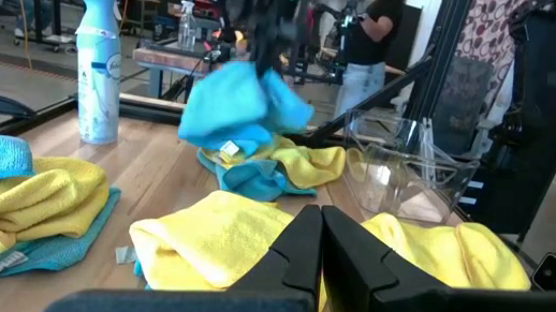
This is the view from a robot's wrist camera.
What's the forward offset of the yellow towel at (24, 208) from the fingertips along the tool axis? 17.6 cm
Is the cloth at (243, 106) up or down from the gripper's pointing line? down
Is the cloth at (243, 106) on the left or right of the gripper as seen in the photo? left
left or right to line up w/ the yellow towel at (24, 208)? left
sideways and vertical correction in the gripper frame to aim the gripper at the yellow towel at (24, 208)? 24.9 cm to the left, 8.7 cm down
